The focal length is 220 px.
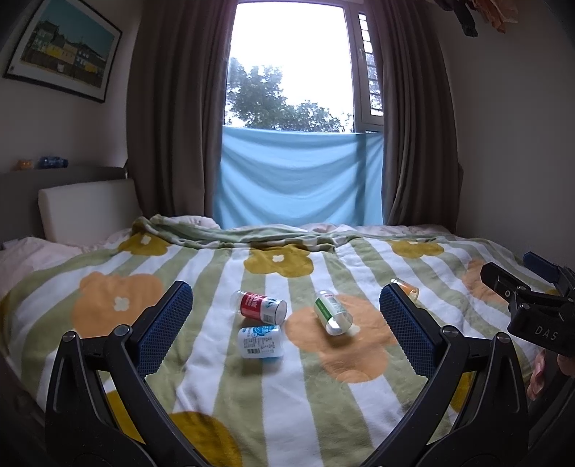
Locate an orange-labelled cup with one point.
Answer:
[406,288]

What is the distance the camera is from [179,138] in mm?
994

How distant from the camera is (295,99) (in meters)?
1.237

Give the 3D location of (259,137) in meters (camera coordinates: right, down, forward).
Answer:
(-0.167, -0.570, 1.237)

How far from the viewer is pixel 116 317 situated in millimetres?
371

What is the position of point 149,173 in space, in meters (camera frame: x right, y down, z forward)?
(-0.779, -0.329, 1.054)

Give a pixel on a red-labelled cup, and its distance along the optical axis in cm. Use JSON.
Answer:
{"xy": [259, 306], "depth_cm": 46.3}

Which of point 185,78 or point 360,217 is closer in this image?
point 185,78

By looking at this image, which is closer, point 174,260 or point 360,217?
point 174,260

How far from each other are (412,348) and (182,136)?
1.229 metres

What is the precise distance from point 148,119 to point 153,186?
40.0 cm

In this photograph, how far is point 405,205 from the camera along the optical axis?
3.968 feet

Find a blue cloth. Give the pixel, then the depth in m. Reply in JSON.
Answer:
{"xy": [299, 179], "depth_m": 1.328}

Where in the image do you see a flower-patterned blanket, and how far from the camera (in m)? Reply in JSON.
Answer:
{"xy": [201, 273], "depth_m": 0.653}

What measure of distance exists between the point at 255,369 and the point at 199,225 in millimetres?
740

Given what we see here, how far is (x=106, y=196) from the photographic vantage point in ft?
2.592

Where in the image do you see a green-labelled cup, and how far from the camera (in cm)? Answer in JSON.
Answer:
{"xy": [330, 312], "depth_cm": 43.6}

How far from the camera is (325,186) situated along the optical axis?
1.357 meters

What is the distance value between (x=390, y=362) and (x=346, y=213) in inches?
45.53

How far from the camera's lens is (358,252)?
0.819m

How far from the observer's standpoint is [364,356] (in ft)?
1.200

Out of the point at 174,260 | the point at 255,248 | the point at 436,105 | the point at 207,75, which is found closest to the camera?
the point at 174,260

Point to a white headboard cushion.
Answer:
(87, 210)
